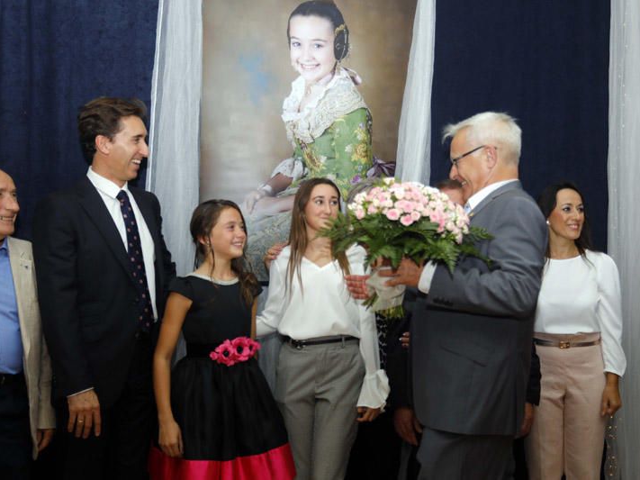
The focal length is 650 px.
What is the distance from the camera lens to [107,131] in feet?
9.25

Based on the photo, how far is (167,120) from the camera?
3.57 meters

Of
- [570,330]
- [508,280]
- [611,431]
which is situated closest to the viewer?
[508,280]

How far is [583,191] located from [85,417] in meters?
3.35

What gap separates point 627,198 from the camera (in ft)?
13.2

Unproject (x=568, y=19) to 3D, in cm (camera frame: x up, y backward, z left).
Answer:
(145, -427, -164)

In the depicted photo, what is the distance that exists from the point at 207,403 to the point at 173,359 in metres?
0.62

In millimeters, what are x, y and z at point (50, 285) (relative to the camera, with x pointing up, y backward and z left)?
(-177, -2527, 1037)

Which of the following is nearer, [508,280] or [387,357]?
[508,280]

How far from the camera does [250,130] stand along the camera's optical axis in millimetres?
3809

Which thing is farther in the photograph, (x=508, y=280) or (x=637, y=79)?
(x=637, y=79)

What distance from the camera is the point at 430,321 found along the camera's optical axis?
7.41 ft

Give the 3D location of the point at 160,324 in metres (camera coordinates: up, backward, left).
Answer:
(-0.37, -2.85, 0.69)

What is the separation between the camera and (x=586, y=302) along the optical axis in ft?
10.9

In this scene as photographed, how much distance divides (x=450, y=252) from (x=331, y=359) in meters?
1.11

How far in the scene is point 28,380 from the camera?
2.61 m

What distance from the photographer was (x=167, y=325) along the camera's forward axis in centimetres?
274

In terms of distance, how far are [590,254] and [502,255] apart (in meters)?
1.64

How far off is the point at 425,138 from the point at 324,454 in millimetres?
1930

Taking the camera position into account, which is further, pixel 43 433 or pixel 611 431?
pixel 611 431

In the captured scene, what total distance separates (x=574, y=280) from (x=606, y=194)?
1187 millimetres

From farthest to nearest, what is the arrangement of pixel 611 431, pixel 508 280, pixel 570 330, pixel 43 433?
pixel 611 431 > pixel 570 330 > pixel 43 433 > pixel 508 280

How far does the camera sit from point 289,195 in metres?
3.79
